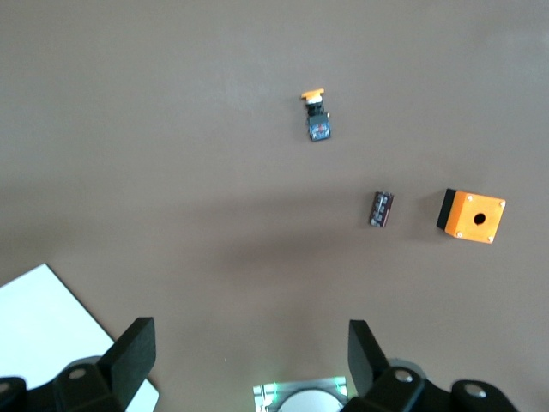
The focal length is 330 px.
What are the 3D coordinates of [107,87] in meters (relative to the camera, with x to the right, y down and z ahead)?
(-0.286, -0.202, 0.557)

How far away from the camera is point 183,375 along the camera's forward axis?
68.7cm

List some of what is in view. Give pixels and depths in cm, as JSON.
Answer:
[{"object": "orange box", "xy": [473, 215], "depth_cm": 56.1}]

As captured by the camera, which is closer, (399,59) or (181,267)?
(399,59)

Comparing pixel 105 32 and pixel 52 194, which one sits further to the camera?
pixel 52 194

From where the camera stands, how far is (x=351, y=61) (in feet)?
1.827

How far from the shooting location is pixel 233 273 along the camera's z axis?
2.092 ft

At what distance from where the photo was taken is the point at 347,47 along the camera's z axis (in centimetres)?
55.2

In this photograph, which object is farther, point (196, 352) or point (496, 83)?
point (196, 352)

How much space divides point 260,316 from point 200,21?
54.2 cm

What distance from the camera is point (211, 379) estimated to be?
0.691 meters

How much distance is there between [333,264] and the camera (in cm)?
63.8

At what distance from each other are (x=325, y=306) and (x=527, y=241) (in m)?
0.411

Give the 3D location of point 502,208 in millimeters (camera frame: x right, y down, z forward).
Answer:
(385, 1, 562)

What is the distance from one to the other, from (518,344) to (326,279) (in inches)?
17.22

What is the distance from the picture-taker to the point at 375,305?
66.0cm

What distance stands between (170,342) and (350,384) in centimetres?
38.8

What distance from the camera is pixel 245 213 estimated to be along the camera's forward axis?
61.1 centimetres
